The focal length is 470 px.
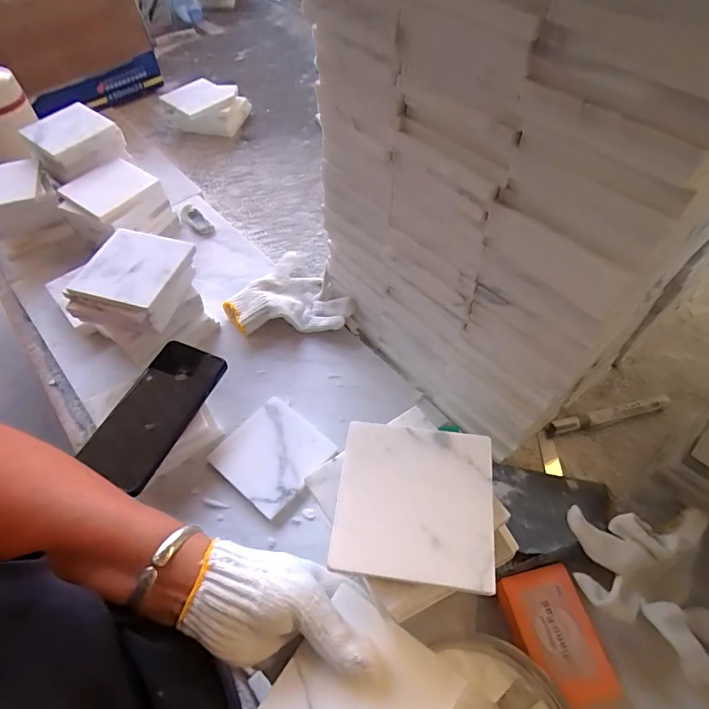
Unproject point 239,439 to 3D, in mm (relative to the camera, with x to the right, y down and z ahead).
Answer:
(-127, 94, 515)

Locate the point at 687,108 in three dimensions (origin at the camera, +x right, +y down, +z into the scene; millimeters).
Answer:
(150, -110, 210)

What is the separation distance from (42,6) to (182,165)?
1.075 ft

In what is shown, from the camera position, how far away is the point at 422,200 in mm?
389

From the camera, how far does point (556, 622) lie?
38.4 cm

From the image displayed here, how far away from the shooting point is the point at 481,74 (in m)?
0.28

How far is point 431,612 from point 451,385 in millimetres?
222

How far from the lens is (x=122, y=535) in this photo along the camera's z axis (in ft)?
1.02

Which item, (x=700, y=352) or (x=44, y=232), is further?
(x=44, y=232)

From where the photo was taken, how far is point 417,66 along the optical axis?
315mm

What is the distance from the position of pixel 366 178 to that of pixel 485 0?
201mm

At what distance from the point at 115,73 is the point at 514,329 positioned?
3.132 ft

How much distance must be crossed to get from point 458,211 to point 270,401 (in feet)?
0.99

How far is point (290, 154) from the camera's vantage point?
0.85 metres

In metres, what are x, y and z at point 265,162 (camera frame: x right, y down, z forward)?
(-0.161, -0.349, 0.848)

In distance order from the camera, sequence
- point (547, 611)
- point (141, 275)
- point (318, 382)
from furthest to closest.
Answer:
point (318, 382)
point (141, 275)
point (547, 611)

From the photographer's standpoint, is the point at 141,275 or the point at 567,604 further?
the point at 141,275

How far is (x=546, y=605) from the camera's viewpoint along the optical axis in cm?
39.2

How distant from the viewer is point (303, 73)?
1039 millimetres

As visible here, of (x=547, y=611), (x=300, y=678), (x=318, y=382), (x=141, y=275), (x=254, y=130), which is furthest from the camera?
(x=254, y=130)

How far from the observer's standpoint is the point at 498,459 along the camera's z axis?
1.610ft

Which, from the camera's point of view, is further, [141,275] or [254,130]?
[254,130]

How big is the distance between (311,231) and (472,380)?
39.2cm
